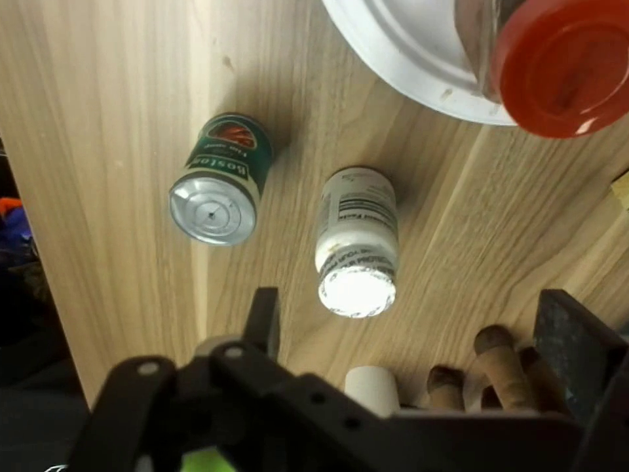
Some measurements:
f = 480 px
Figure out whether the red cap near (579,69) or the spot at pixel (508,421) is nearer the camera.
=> The nearer one is the spot at pixel (508,421).
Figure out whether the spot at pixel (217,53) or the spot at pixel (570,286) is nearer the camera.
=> The nearer one is the spot at pixel (217,53).
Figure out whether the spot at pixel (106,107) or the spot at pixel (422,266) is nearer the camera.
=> The nearer one is the spot at pixel (106,107).
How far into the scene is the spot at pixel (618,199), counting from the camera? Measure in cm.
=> Depth: 27.3 centimeters.
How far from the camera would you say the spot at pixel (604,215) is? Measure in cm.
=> I'd say 30.1 centimeters.
